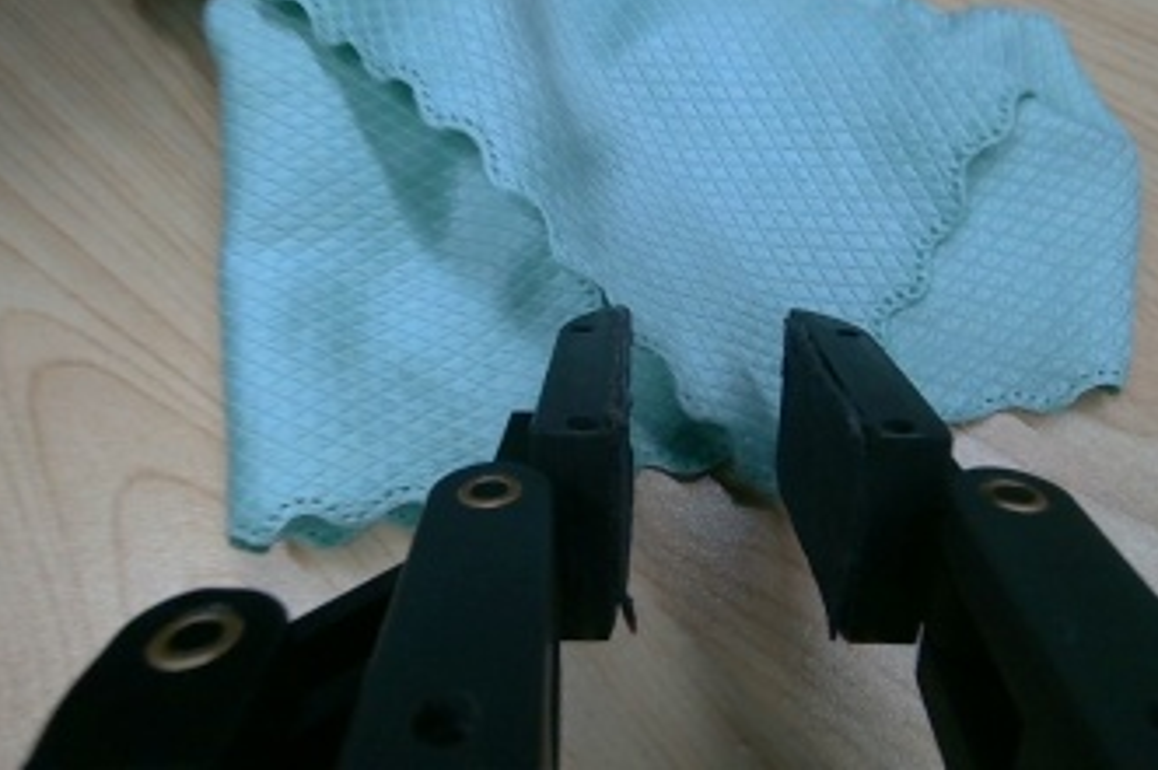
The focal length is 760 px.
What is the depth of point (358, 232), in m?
0.115
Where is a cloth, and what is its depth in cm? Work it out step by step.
Position in the image: (676, 155)
Opposite edges: (225, 235), (1130, 142)
Span in the image = sqrt((1130 - 225)**2 + (235 - 142)**2) = 910 px
Real span ~ 14.8 cm
Distance = focal length * real span / span in the image = 760 * 14.8 / 910 = 12.4 cm
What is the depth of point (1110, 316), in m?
0.120
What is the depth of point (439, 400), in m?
0.104
